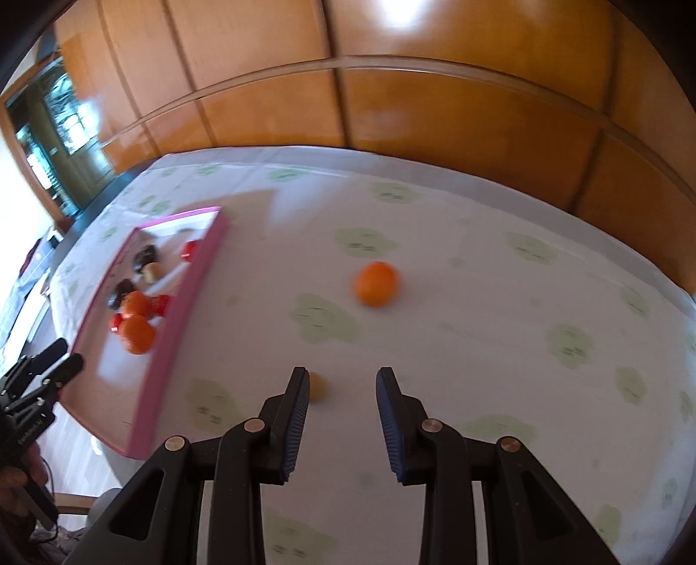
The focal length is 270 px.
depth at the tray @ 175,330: 22.7 centimeters
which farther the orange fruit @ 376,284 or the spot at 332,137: the spot at 332,137
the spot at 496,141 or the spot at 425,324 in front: the spot at 425,324
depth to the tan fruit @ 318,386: 20.0 centimeters
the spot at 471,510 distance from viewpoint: 4.3 centimeters
